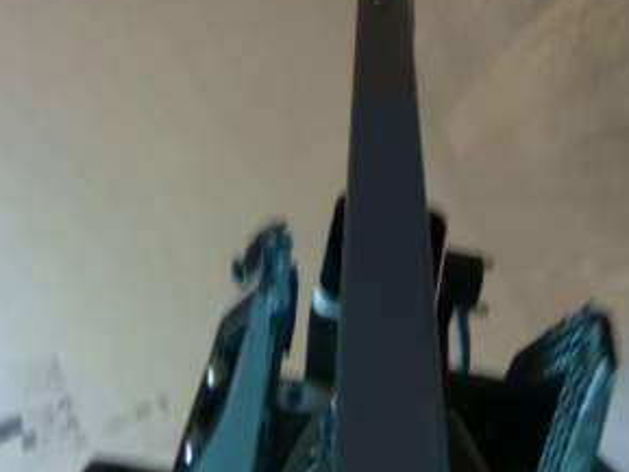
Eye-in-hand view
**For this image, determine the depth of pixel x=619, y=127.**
Its depth is about 34 cm.

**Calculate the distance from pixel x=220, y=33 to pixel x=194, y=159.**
Around 16 cm.

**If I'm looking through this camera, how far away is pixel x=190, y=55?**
Approximately 87 cm.

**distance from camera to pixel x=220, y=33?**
Somewhere near 87 cm.

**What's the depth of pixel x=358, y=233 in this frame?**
That's 9 cm.

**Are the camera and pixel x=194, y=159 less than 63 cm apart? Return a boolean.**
False

